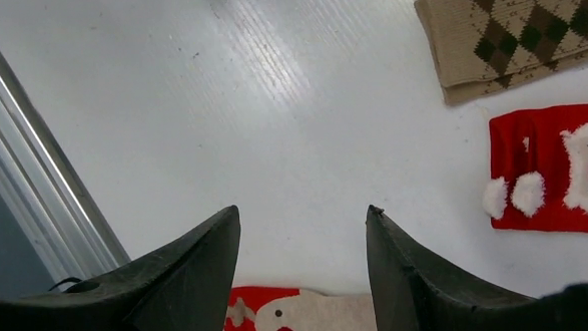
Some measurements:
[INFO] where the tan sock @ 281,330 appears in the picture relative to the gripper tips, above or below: below
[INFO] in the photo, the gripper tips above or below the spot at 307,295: above
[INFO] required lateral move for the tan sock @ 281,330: left
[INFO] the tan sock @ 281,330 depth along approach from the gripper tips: 2.5 centimetres
